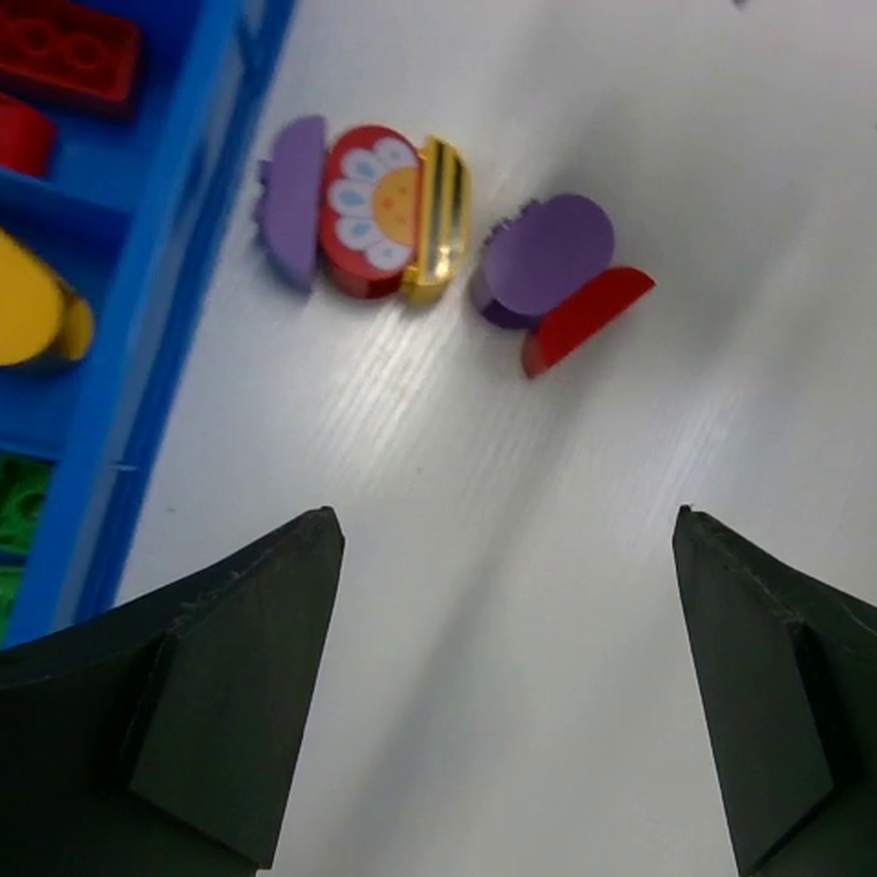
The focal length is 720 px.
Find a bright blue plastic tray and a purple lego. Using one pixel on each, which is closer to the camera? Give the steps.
Bright blue plastic tray: at (105, 227), depth ≈ 24.4 cm
Purple lego: at (539, 256), depth ≈ 29.7 cm
Comparison: 24.4 < 29.7
Closer: bright blue plastic tray
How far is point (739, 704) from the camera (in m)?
0.106
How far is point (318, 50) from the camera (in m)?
0.307
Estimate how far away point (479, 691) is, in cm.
30.9
